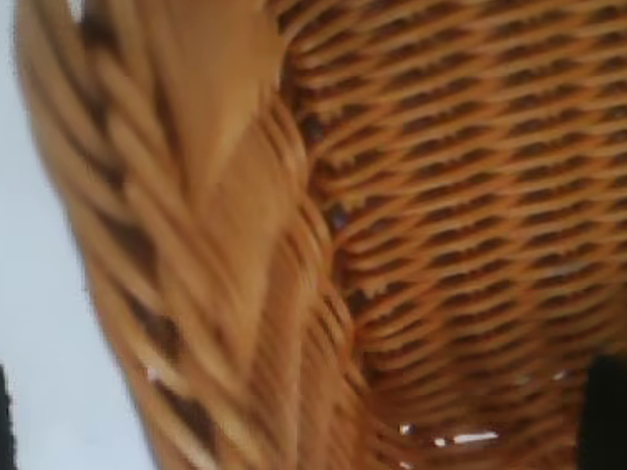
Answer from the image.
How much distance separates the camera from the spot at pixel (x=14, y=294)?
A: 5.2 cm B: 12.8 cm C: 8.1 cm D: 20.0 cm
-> D
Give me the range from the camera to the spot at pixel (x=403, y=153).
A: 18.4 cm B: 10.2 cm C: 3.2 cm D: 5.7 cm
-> A
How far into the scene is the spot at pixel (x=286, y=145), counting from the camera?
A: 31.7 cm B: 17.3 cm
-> B
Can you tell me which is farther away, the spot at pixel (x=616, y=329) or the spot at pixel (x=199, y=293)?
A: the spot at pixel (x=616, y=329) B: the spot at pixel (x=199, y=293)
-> A
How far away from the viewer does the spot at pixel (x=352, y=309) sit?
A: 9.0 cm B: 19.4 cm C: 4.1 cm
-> B
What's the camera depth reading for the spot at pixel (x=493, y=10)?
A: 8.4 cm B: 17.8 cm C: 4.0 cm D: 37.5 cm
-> B
